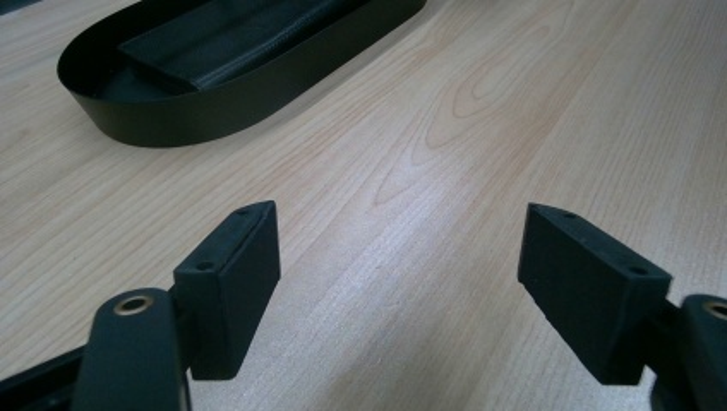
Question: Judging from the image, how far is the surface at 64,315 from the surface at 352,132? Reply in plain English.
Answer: Estimated: 153 mm.

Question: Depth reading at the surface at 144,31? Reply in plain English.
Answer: Its depth is about 276 mm.

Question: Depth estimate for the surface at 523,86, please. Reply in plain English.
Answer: Its depth is about 221 mm.

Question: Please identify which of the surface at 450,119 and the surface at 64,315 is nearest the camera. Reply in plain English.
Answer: The nearer one is the surface at 64,315.

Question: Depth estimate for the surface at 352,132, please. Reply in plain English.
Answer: 206 mm from the camera.

